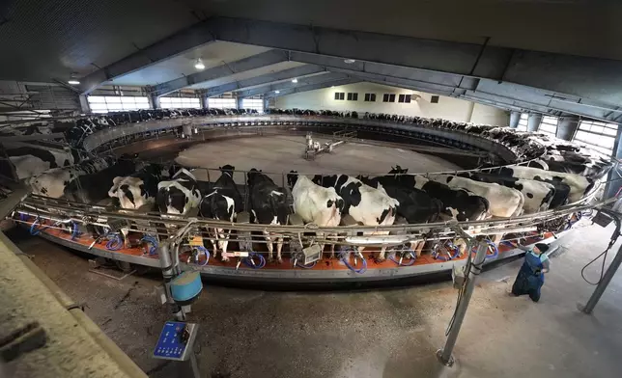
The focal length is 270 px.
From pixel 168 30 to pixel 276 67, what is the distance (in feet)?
33.1

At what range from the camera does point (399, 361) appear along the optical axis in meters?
3.96

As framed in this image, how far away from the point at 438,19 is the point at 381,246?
15.1 feet

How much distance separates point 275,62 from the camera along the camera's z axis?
13.7 meters

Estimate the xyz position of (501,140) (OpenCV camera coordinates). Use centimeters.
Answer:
(1027, -263, 1467)

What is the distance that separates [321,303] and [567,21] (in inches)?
232

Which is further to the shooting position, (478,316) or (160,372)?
(478,316)

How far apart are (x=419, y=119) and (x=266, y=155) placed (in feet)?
45.0

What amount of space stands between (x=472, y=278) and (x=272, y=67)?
18.8 metres

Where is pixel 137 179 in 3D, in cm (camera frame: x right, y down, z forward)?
(-378, -20, 594)

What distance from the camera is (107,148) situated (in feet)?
41.1

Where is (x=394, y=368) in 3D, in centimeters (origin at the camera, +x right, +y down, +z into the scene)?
(118, 254, 385)

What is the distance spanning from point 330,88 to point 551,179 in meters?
23.1

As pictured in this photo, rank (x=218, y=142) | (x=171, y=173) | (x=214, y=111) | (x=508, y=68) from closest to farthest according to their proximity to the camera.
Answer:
(x=508, y=68), (x=171, y=173), (x=218, y=142), (x=214, y=111)

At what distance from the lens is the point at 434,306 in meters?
4.93

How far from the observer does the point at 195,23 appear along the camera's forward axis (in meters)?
9.30

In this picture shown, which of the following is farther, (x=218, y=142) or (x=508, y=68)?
(x=218, y=142)

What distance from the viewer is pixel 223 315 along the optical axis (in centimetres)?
458

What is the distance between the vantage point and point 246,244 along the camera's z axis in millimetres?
5059

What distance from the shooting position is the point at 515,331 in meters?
4.50

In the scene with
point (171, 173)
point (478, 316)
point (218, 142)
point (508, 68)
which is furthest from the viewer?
point (218, 142)

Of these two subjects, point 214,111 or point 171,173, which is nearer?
point 171,173

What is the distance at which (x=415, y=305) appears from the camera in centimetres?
495
